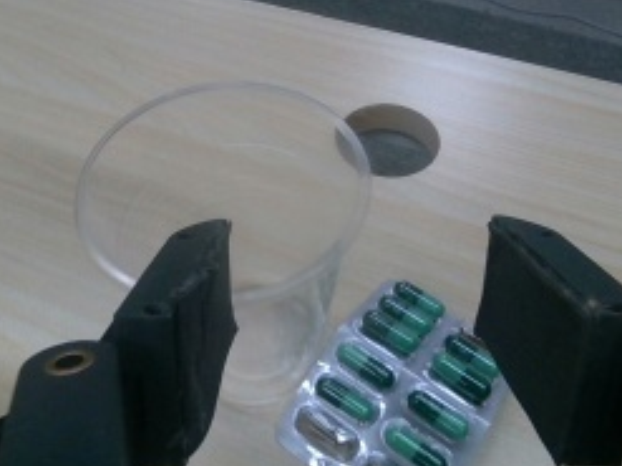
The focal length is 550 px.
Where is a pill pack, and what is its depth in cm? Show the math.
Position in the image: (389, 414)
Opposite edges: (325, 351), (471, 454)
Size in pixels = √((471 - 325)² + (454 - 351)²) = 179 px
Actual size ≈ 5.7 cm
Depth = focal length · actual size / size in pixels = 550 · 5.7 / 179 = 17.5 cm
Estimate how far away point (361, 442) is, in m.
0.178
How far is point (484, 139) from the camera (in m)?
0.269
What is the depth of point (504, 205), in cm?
24.6
